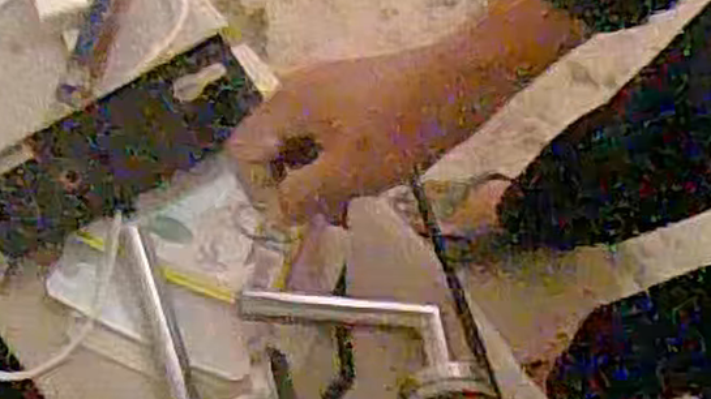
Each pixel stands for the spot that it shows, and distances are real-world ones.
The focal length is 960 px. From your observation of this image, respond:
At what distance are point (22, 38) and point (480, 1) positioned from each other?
2.428ft

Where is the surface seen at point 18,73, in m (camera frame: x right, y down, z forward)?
(-0.222, -0.083, 0.618)

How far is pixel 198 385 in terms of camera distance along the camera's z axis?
545 millimetres

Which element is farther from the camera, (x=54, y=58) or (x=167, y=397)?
(x=54, y=58)

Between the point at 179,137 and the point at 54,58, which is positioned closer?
the point at 179,137

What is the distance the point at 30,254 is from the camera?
0.56m

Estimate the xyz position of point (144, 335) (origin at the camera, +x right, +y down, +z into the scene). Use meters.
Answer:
(-0.123, 0.080, 0.554)

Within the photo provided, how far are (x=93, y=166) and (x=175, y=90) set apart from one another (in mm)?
67

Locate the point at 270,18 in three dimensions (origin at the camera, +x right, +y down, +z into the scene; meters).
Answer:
(-0.104, -0.223, 1.181)

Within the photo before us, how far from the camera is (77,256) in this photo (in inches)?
21.93

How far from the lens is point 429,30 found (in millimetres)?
1225

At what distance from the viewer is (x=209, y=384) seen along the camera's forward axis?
1.791 ft

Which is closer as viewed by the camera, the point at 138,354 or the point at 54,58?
the point at 138,354

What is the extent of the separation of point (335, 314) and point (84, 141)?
177 millimetres

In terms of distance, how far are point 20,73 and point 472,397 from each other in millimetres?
352

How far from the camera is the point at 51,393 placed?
549mm

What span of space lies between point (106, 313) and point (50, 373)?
0.05 m

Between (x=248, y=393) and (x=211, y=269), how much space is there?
0.258 ft

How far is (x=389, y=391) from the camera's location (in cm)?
53.7

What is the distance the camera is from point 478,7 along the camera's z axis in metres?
1.24

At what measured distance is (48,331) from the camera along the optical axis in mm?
554
